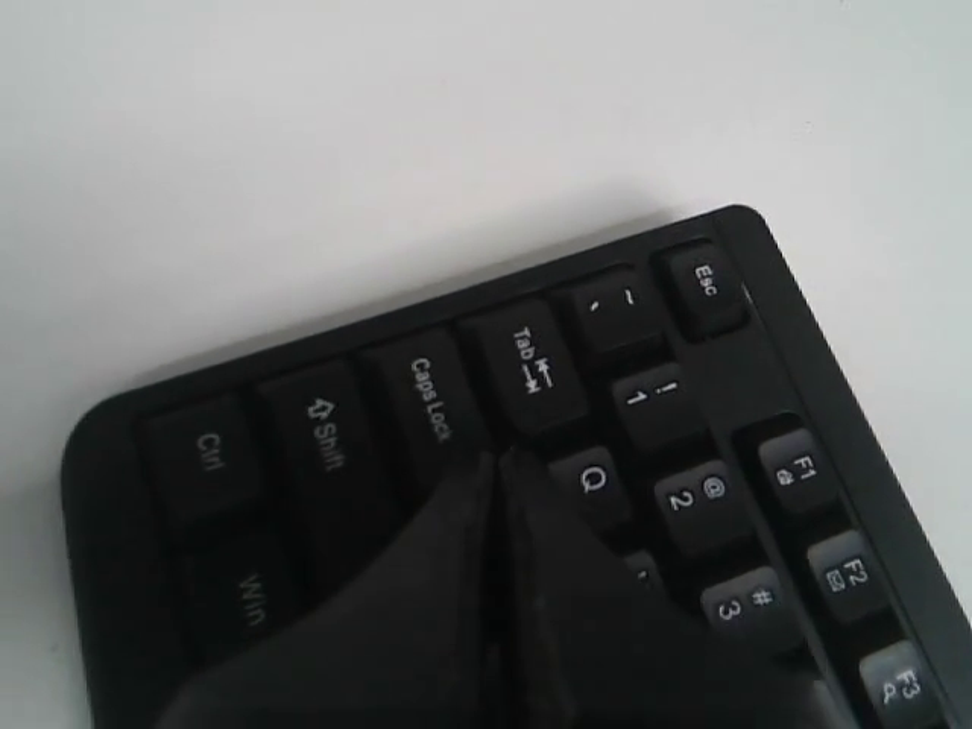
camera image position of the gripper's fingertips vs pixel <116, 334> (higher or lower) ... Lower.
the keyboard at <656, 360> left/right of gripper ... Right.
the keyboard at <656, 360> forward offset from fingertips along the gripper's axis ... 3 cm.
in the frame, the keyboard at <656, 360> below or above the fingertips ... Above.
